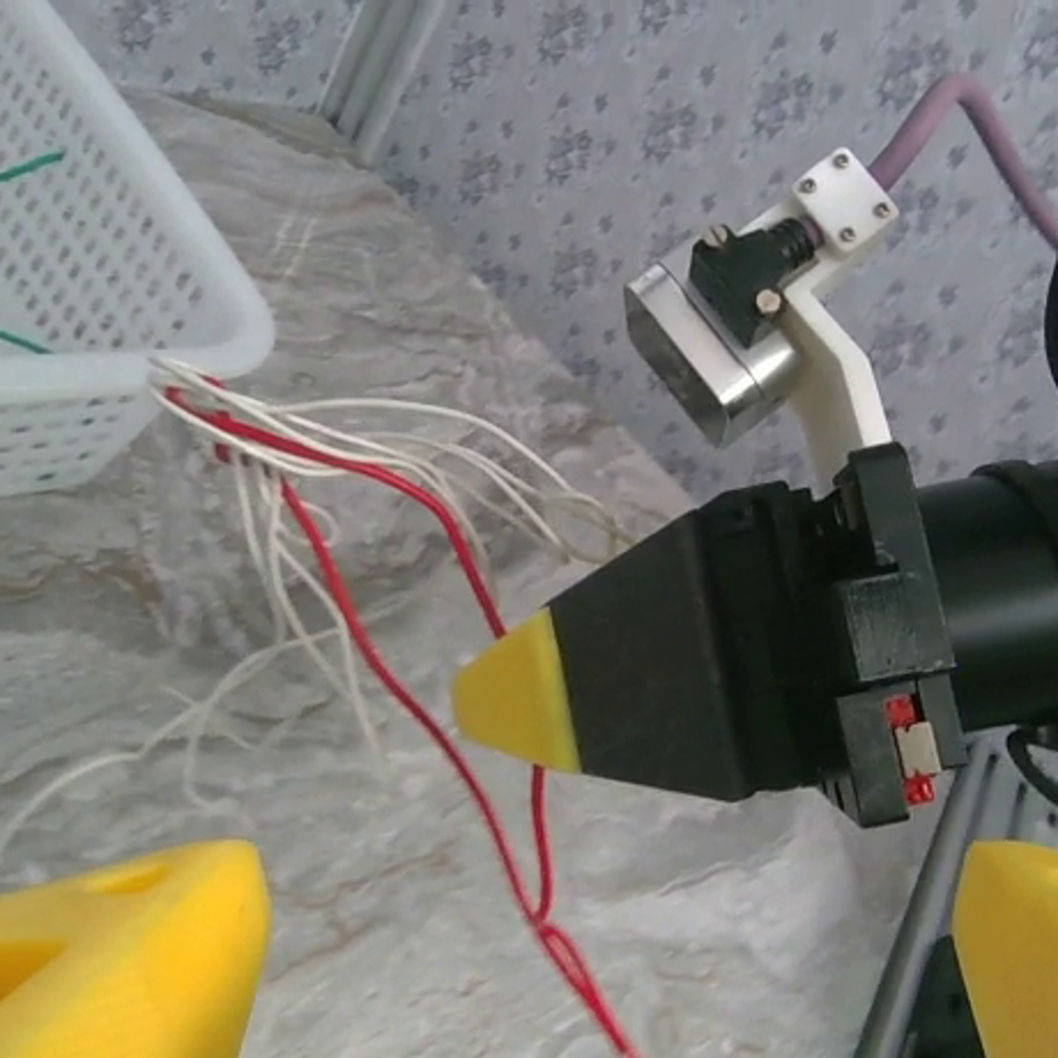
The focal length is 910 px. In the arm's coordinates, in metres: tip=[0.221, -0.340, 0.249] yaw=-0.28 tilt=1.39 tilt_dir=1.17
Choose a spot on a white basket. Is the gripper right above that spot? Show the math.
White basket: at (93, 258)
Where the gripper would land: below the picture
Gap right in the picture ≈ -0.151 m
Gap up in the picture ≈ 0.311 m
Picture right, in the arm's axes = (cos(yaw), sin(yaw)) = (cos(-0.28), sin(-0.28)) = (0.961, -0.276)
Picture up, in the arm's axes = (-sin(yaw), cos(yaw)) = (0.276, 0.961)
Move = gap right × picture right + gap up × picture up = -0.151 × (0.961, -0.276) + 0.311 × (0.276, 0.961) = (-0.059, 0.341) m
Goal = tip + move = (0.221, -0.340) + (-0.059, 0.341) = (0.162, 0.001) m
Length of the move = √((-0.059)² + 0.341²) = 0.346 m
Lined up (within 0.02 m)? 0.346 ≥ 0.02, so no
